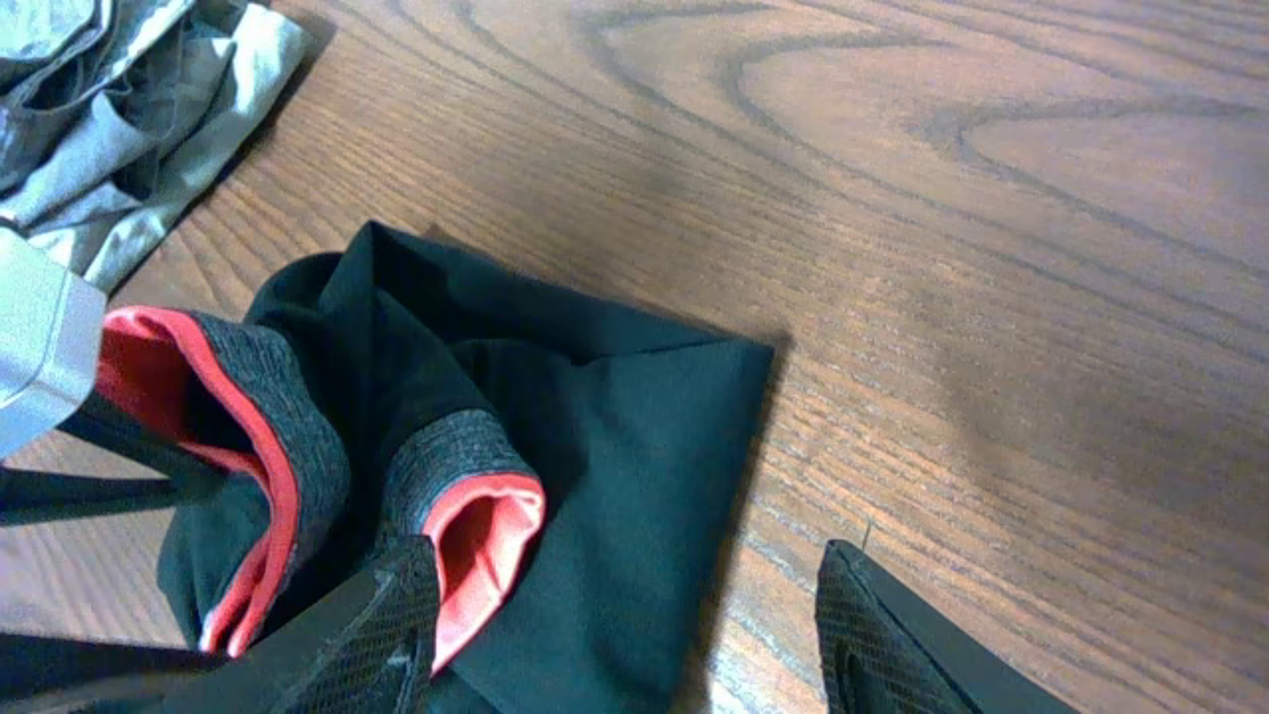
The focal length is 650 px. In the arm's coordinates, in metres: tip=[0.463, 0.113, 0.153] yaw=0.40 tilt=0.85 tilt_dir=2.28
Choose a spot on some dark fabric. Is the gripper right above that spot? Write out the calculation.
Dark fabric: at (429, 338)
Spot straight below the gripper: (773, 599)
Error right in the picture ≈ -0.133 m
Error up in the picture ≈ 0.104 m
Picture right, in the arm's axes = (cos(yaw), sin(yaw)) = (cos(0.40), sin(0.40)) = (0.921, 0.389)
Picture up, in the arm's axes = (-sin(yaw), cos(yaw)) = (-0.389, 0.921)
Move = error right × picture right + error up × picture up = -0.133 × (0.921, 0.389) + 0.104 × (-0.389, 0.921) = (-0.163, 0.044) m
Goal = tip + move = (0.463, 0.113) + (-0.163, 0.044) = (0.300, 0.157) m
Distance to move = √((-0.163)² + 0.044²) = 0.169 m
Lined up (within 0.02 m)? 0.169 ≥ 0.02, so no
